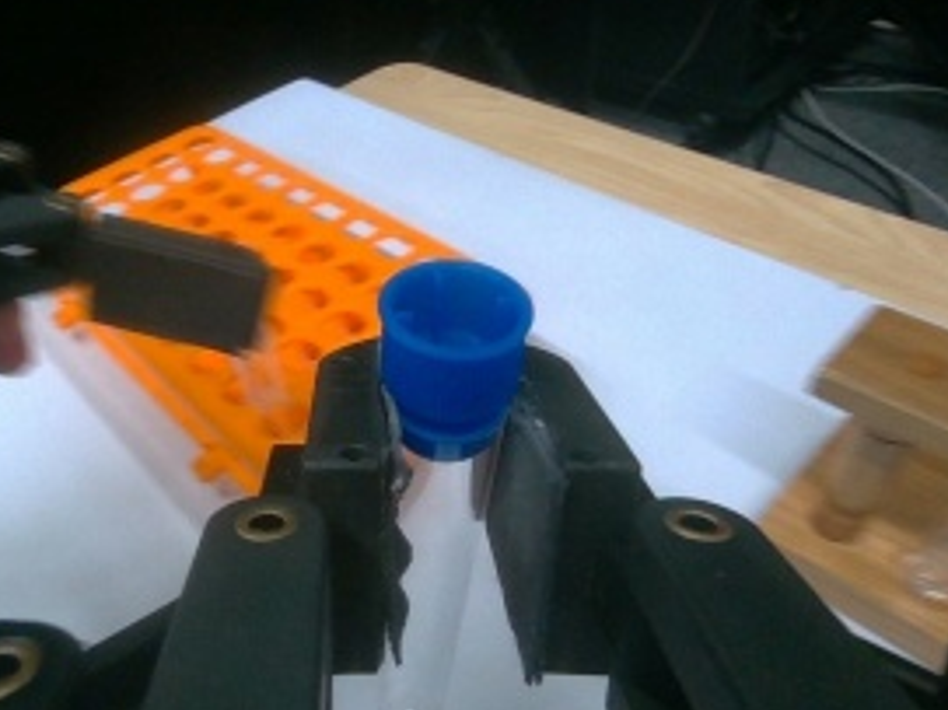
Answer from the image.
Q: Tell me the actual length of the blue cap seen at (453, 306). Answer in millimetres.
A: 19 mm.
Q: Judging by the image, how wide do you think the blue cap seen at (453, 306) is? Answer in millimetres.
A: 12 mm.
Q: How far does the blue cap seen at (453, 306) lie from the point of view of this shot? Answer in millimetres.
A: 71 mm.
